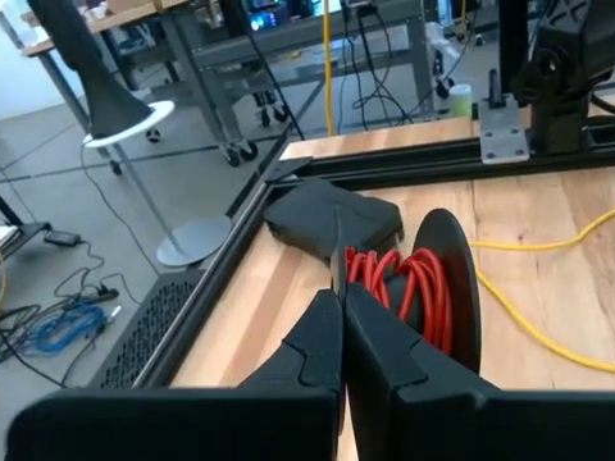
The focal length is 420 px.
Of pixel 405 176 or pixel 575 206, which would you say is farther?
pixel 405 176

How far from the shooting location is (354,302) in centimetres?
9.2

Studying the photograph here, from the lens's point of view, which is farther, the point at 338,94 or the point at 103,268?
the point at 338,94

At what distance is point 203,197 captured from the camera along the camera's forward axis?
238.9 cm

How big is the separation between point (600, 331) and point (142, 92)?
344.7 cm

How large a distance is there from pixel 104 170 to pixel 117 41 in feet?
3.338

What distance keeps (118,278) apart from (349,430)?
1.917 m

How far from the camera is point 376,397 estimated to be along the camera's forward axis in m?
0.070

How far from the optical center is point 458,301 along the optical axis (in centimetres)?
10.6

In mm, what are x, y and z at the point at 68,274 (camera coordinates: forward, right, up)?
(2137, -1245, -230)

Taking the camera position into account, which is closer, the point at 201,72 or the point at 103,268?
the point at 103,268

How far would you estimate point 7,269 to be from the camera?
239.9 centimetres

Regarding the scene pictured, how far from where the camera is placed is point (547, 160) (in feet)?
1.529

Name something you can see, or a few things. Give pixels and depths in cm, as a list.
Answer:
- red coil (426, 284): 12.1 cm

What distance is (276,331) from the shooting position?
0.404 m

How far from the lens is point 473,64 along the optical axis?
269.9 centimetres

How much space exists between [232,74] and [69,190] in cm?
167.4

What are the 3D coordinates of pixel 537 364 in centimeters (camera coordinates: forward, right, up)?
(30.3, 16.9, -9.8)
